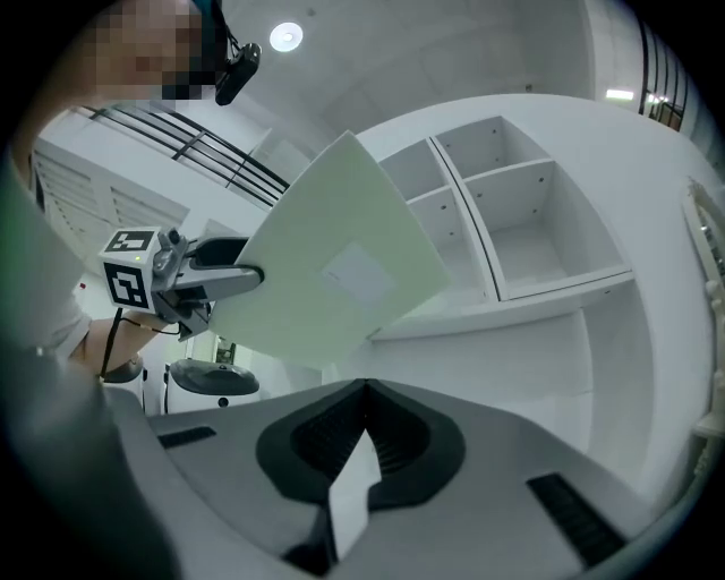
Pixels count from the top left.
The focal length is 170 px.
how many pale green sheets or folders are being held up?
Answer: there's just one.
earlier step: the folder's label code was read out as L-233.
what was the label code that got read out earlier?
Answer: the label code was L-233.
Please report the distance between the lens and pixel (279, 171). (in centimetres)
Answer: 360.3 cm
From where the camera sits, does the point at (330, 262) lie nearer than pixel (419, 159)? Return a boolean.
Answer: True
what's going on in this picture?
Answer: a wide fisheye view shows a gripper with black-and-white markers holding a pale green sheet or folder in front of empty white shelving, with another gripper close to the camera.
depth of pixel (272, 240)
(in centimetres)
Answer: 15.9 cm
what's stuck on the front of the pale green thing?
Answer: a small white label
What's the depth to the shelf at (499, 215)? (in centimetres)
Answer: 41.9 cm
